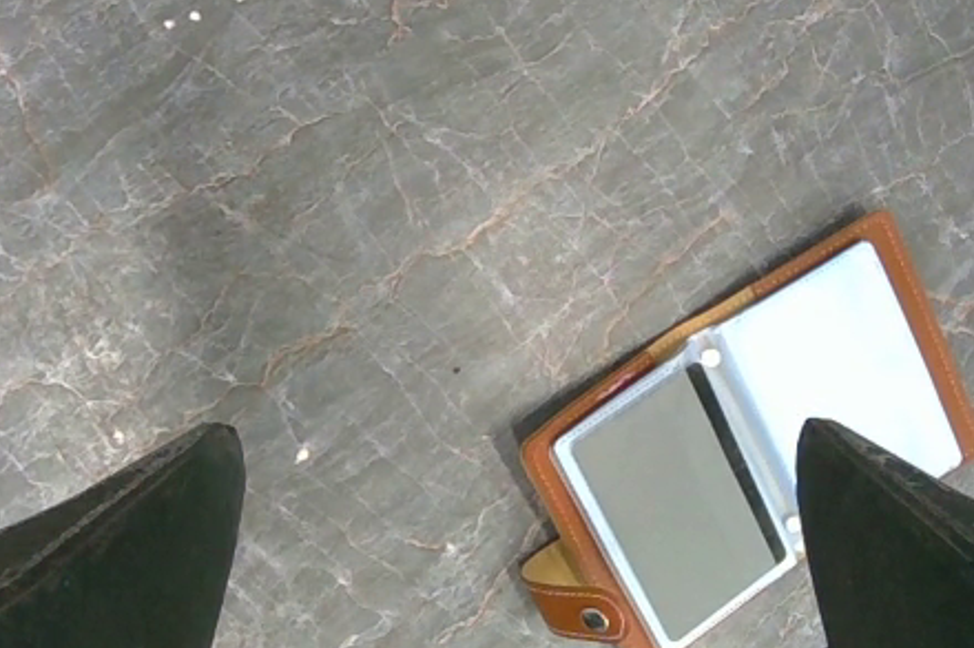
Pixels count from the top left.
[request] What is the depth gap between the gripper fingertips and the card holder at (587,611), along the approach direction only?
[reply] 4 centimetres
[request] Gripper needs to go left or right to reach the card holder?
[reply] Right
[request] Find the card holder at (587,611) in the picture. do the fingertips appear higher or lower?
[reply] Higher
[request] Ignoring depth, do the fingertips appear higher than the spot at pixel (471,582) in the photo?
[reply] Yes
